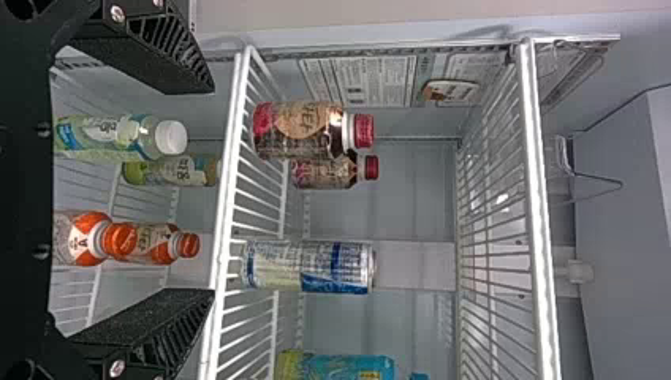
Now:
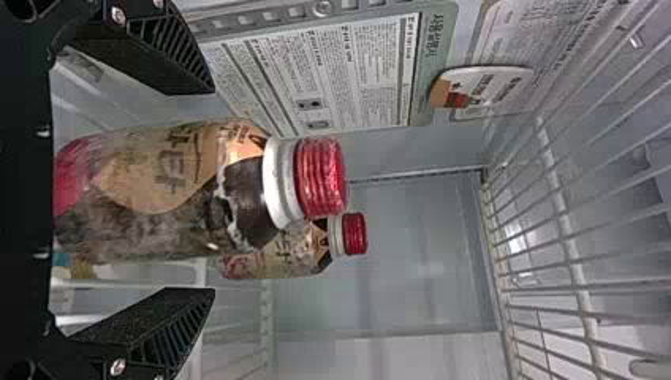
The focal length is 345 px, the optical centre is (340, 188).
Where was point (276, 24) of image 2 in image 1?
[346, 55]
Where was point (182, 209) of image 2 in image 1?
[311, 137]
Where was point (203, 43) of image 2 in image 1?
[309, 59]
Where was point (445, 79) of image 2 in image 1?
[430, 86]
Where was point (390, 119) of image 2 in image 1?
[399, 102]
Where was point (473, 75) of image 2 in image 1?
[445, 84]
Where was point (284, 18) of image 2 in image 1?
[351, 53]
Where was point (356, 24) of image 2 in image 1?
[386, 58]
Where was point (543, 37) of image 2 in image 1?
[481, 70]
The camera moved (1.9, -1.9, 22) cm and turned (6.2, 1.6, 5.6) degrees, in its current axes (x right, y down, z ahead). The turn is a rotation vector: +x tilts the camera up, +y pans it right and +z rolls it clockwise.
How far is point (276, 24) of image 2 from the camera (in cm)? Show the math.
In image 1: (346, 55)
Lens distortion: small
Corrected for the turn = (346, 55) rotated by (-6.2, -1.6, -5.6) degrees = (326, 97)
Disparity in y = 97 - 24 = 73 px
Pixels from centre = 97 - 188 = -91 px
Depth = (focal length * move down - pixels from centre * move ahead) / disparity = (345 * (-1.9) - (-91) * 22) / 73 = (-655.5 - (-2002)) / 73 = 1346.5 / 73 = 18.4 cm
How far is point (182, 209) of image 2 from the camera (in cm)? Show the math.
In image 1: (311, 137)
Lens distortion: small
Corrected for the turn = (311, 137) rotated by (-6.2, -1.6, -5.6) degrees = (299, 178)
Disparity in x = 299 - 182 = 117 px
Pixels from centre = 299 - 340 = -41 px
Depth = (focal length * move right - pixels from centre * move ahead) / disparity = (345 * 1.9 - (-41) * 22) / 117 = (655.5 - (-902)) / 117 = 1557.5 / 117 = 13.3 cm
